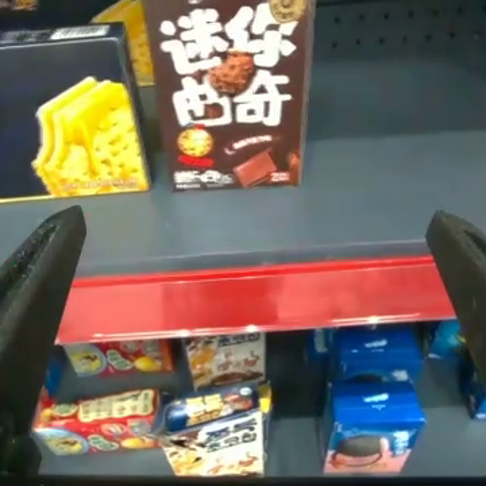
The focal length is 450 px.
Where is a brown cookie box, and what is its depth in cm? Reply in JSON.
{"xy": [228, 88], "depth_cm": 25.9}
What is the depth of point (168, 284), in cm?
25.5
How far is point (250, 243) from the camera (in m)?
0.268
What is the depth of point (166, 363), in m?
0.632
